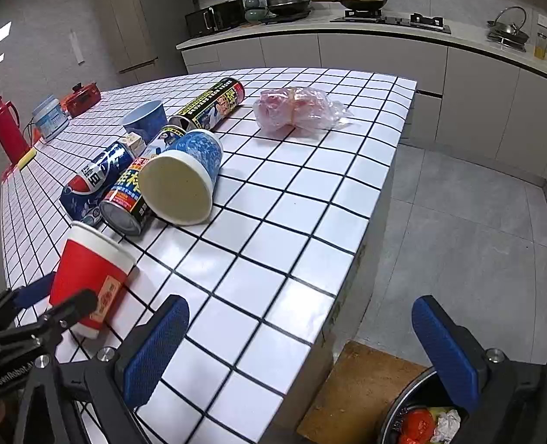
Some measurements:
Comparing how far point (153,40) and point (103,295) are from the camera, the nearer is point (103,295).
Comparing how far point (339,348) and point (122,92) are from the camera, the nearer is point (339,348).
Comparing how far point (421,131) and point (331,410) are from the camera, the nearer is point (331,410).
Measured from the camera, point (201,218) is 239 millimetres away.
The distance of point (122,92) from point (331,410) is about 1142 millimetres.
